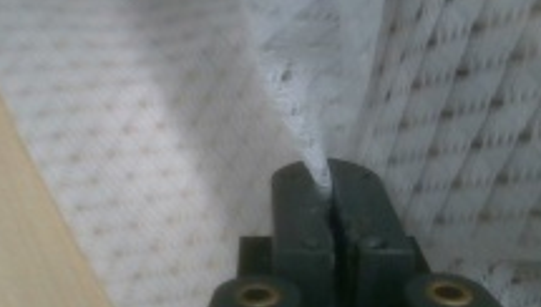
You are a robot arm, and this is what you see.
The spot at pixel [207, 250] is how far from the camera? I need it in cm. 13 centimetres
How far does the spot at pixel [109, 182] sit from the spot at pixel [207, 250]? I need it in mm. 29 millimetres
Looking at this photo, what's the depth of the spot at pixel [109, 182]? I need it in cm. 13 centimetres
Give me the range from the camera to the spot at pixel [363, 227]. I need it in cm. 8 centimetres
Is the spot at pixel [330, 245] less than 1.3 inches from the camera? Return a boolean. false
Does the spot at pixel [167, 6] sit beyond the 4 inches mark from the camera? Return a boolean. true
